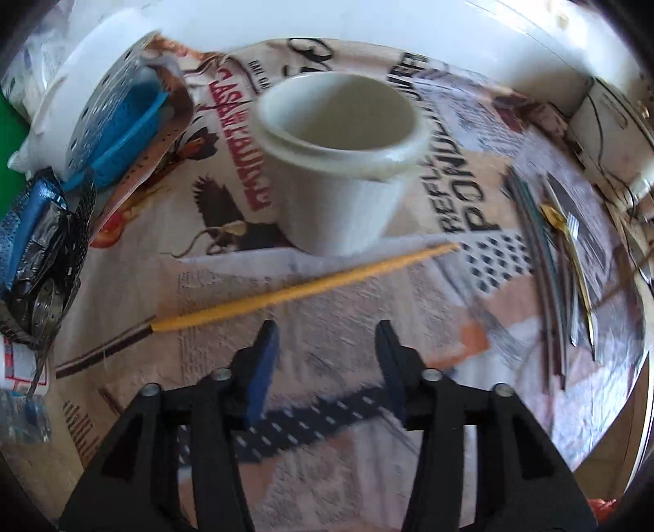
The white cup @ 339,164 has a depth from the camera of 8.9 cm.
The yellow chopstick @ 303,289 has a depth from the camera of 16.3 cm.
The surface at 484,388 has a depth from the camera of 14.0 cm.
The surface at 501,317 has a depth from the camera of 16.2 cm.
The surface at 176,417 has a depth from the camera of 6.0 cm.
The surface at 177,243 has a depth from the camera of 17.1 cm.
